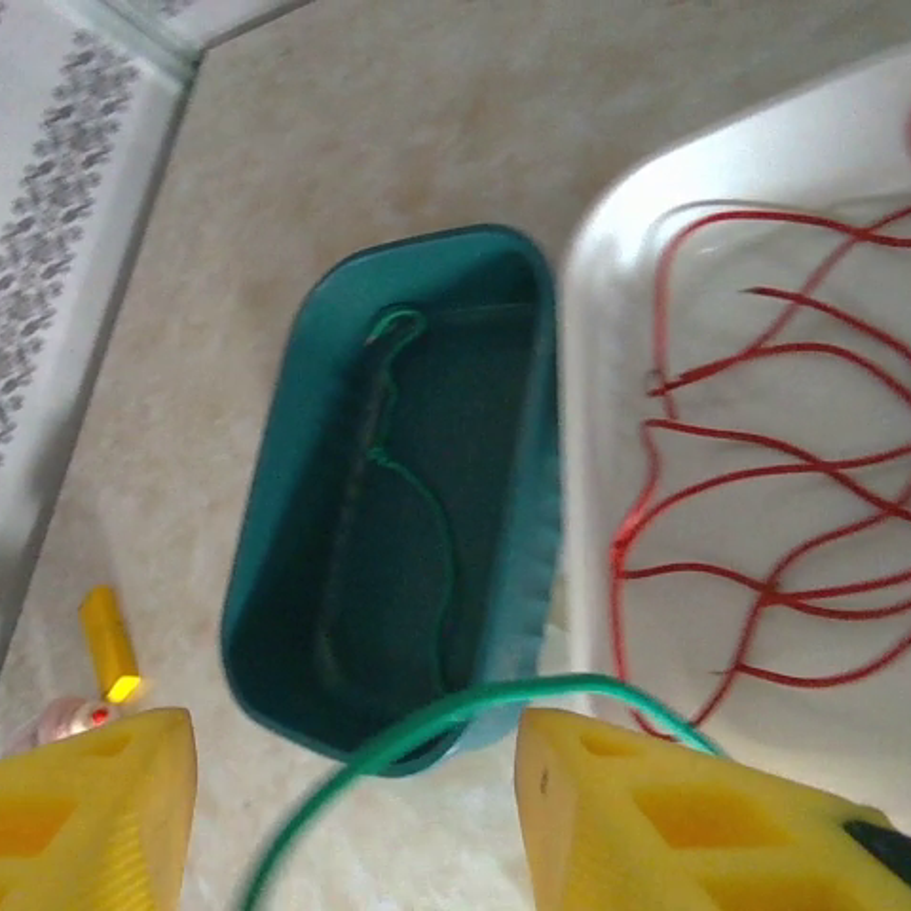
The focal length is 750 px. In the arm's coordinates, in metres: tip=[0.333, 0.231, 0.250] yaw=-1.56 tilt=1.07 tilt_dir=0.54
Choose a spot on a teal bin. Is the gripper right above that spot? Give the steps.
Teal bin: pixel (278, 551)
Going straight down, the gripper lands at: (820, 766)
Error right in the picture ≈ -0.227 m
Error up in the picture ≈ 0.113 m
Picture right, in the arm's axes = (cos(yaw), sin(yaw)) = (cos(-1.56), sin(-1.56)) = (0.011, -1.000)
Picture up, in the arm's axes = (-sin(yaw), cos(yaw)) = (1.000, 0.011)
Move = error right * picture right + error up * picture up = -0.227 * (0.011, -1.000) + 0.113 * (1.000, 0.011) = (0.111, 0.228) m
Target = tip + move = (0.333, 0.231) + (0.111, 0.228) = (0.444, 0.459) m
Distance to move = sqrt(0.111^2 + 0.228^2) = 0.254 m
Lined up (within 0.02 m)? 0.254 >= 0.02, so no
